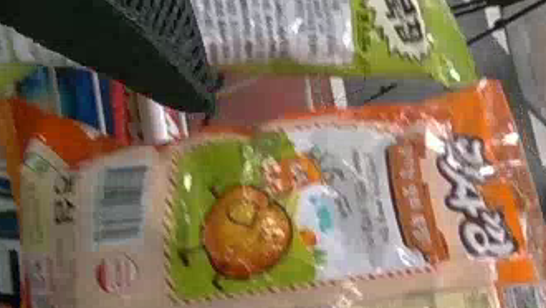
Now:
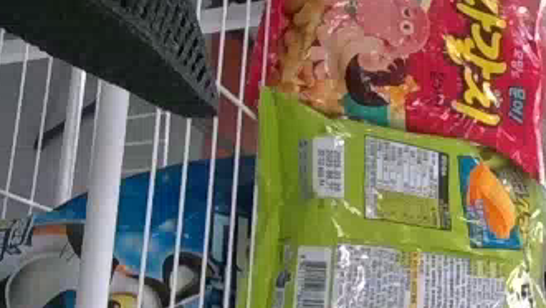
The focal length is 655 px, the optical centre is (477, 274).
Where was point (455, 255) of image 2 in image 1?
out of view
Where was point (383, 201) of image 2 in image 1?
out of view
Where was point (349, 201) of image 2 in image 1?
out of view
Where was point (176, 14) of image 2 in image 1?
on the gripper
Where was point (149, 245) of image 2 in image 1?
out of view
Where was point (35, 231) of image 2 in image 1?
out of view
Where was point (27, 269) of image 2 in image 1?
out of view
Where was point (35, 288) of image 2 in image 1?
out of view
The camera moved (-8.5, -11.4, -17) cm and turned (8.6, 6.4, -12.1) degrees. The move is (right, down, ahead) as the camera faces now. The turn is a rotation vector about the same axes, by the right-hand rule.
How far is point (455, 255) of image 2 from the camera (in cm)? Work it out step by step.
Same point in image 1: out of view, so can't triangulate
Depth ≈ 44.9 cm
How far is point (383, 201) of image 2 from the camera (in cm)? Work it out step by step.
Same point in image 1: out of view, so can't triangulate
Depth ≈ 42.6 cm
